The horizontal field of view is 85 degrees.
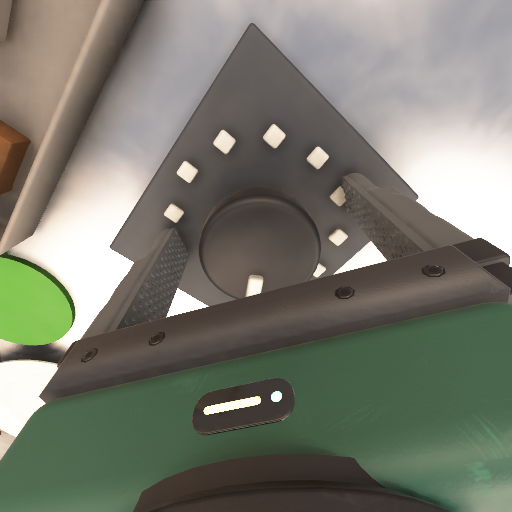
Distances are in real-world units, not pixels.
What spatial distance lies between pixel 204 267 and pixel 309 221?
0.198ft

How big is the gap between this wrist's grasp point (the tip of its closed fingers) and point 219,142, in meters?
0.053

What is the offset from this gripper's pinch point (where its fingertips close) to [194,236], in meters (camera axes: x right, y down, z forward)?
(-0.045, 0.011, 0.006)

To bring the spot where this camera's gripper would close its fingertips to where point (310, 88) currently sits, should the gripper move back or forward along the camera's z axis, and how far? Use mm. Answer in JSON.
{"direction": "back", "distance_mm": 35}

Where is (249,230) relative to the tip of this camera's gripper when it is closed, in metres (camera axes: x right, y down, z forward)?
(-0.006, 0.011, -0.045)

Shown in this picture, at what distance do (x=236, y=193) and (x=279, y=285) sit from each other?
56 mm

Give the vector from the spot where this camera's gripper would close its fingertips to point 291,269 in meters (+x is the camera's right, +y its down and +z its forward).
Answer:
(0.017, 0.032, -0.033)

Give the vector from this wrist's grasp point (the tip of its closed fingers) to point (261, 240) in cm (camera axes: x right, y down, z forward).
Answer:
(0.0, 1.6, -4.2)

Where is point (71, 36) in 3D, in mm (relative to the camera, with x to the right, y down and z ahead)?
(-115, -136, 173)

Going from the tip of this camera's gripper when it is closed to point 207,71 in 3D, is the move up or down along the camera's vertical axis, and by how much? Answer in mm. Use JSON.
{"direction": "up", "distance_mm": 99}

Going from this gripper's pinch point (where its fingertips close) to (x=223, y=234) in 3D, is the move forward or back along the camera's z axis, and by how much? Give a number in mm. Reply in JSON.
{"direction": "back", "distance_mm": 44}

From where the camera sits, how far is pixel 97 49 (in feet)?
0.505

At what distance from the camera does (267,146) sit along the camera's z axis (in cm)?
16.3

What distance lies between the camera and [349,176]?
0.165 metres

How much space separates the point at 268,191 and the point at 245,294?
59 millimetres

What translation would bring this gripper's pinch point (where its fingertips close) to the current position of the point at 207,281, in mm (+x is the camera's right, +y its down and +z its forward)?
(-39, 43, 24)

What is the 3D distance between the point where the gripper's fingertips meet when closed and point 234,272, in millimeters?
49

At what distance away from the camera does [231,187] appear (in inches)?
6.86

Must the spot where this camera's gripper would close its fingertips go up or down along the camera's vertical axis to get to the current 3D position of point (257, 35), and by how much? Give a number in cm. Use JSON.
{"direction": "up", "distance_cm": 8.5}

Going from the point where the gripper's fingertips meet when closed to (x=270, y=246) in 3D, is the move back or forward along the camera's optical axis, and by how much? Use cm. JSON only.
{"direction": "back", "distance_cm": 4.0}
